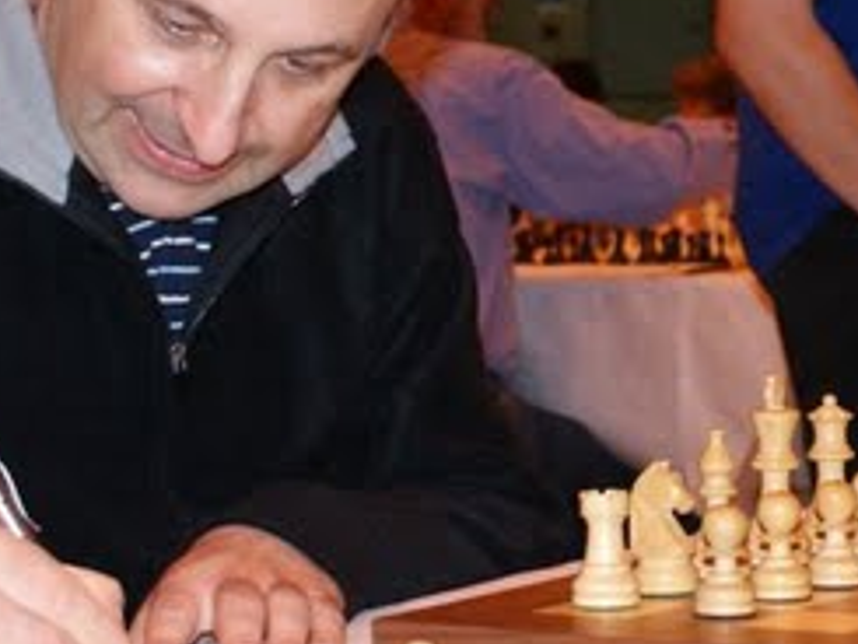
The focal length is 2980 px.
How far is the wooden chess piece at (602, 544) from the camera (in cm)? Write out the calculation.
Opposite edges: (605, 489), (605, 614)
Real span ≈ 8.3 cm
Apparent span = 614 − 489 = 125 px
Depth = focal length × real span / apparent span = 2980 × 8.3 / 125 = 197.9 cm
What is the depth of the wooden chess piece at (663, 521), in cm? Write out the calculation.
Opposite edges: (656, 462), (665, 599)
Real span ≈ 9.4 cm
Apparent span = √((665 − 656)² + (599 − 462)²) = 137 px
Depth = focal length × real span / apparent span = 2980 × 9.4 / 137 = 204.5 cm
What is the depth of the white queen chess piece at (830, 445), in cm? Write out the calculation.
Opposite edges: (827, 396), (833, 484)
Real span ≈ 6.6 cm
Apparent span = √((833 − 827)² + (484 − 396)²) = 88 px
Depth = focal length × real span / apparent span = 2980 × 6.6 / 88 = 223.5 cm
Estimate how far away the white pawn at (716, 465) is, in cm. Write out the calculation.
Opposite edges: (713, 429), (720, 508)
Real span ≈ 5.7 cm
Apparent span = √((720 − 713)² + (508 − 429)²) = 79 px
Depth = focal length × real span / apparent span = 2980 × 5.7 / 79 = 215.0 cm
